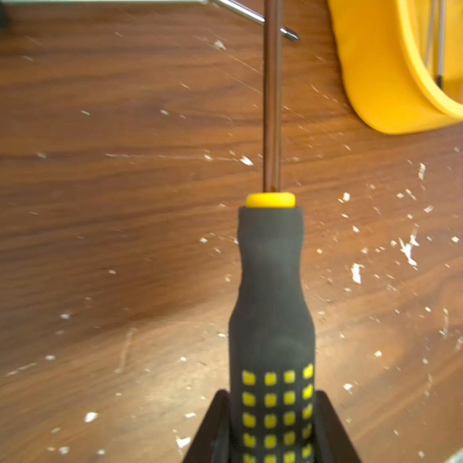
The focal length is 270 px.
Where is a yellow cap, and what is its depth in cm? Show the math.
Position in the image: (283, 201)
Edges: (246, 200), (295, 200)
Apparent span = 295 - 246 = 49 px
Actual span ≈ 1.2 cm
Depth = focal length * actual span / apparent span = 270 * 1.2 / 49 = 6.6 cm
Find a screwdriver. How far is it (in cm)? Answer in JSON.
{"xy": [270, 323], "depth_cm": 6.1}
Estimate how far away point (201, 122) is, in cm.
16.4
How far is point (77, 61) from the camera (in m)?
0.140
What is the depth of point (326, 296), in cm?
20.1
